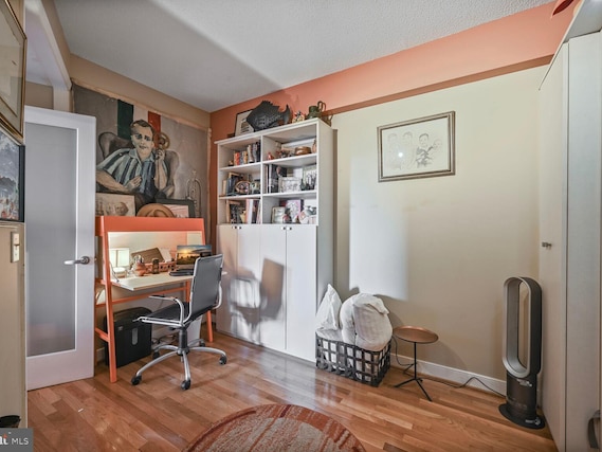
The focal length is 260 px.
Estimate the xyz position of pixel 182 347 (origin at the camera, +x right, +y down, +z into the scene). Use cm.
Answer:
(-96, 98, 208)

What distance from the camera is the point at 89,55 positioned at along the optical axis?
2196mm

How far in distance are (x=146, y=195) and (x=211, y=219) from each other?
0.83 metres

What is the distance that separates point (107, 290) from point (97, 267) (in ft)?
1.20

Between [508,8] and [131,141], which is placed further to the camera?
[131,141]

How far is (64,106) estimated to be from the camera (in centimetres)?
210

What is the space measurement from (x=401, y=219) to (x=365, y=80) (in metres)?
1.27

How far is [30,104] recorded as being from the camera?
80.0 inches

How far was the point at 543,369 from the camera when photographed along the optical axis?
1631 millimetres

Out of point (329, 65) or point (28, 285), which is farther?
point (329, 65)

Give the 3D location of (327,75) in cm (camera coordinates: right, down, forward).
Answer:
(25, -145, 250)

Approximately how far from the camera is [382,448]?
1393 millimetres

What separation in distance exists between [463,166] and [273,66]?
72.0 inches

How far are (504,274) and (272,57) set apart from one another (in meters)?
2.50

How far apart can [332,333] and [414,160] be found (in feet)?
5.21

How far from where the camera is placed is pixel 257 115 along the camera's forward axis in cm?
276

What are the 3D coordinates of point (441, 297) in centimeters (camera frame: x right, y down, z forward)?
(112, 57, 207)

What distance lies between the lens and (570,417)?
126 cm

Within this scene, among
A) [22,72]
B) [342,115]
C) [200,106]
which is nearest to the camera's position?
[22,72]

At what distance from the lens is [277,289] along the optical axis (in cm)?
252

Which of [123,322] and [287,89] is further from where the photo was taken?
[287,89]

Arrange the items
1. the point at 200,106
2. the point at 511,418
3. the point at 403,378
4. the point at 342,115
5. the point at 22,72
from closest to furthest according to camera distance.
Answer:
the point at 22,72 < the point at 511,418 < the point at 403,378 < the point at 342,115 < the point at 200,106

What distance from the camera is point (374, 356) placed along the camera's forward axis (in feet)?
6.42
